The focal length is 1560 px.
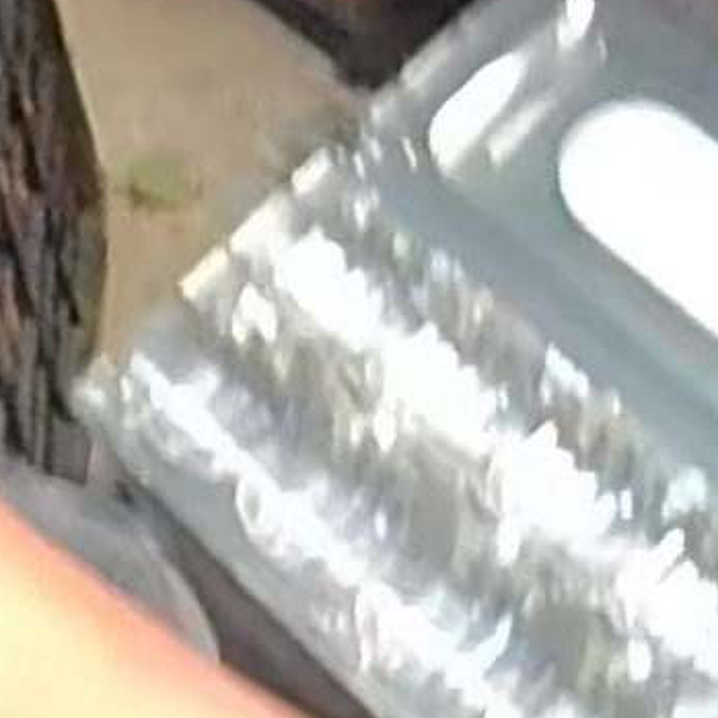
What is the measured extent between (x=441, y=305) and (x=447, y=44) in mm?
124

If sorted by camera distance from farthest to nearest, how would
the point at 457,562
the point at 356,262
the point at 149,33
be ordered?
the point at 149,33 → the point at 356,262 → the point at 457,562

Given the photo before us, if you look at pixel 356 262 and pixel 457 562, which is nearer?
pixel 457 562

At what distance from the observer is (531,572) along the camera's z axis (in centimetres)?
54.1

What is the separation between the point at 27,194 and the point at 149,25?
251 mm

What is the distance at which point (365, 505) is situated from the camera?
0.563 m

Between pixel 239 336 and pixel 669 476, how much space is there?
16.7cm

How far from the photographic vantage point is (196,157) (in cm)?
89.5

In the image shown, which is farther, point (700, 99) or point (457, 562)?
point (700, 99)

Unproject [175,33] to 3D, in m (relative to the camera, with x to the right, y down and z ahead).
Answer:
(-0.106, -0.189, 0.934)

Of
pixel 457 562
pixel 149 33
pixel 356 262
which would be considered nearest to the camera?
pixel 457 562

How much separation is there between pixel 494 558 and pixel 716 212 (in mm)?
224

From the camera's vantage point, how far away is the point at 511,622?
541mm

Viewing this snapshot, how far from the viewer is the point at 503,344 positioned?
579 millimetres

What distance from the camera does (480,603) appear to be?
54.5 centimetres

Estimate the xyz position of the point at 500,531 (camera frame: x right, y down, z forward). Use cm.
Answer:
(5.0, 6.1, 54.6)

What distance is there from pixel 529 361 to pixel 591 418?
0.033 metres

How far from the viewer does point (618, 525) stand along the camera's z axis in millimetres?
568

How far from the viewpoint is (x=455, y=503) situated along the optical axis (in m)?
0.551

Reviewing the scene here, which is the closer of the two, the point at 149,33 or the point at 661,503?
the point at 661,503

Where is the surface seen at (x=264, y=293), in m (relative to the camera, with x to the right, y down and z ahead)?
(-0.035, -0.024, 0.591)

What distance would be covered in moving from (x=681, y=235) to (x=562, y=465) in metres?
0.161

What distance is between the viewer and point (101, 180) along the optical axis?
0.852 m
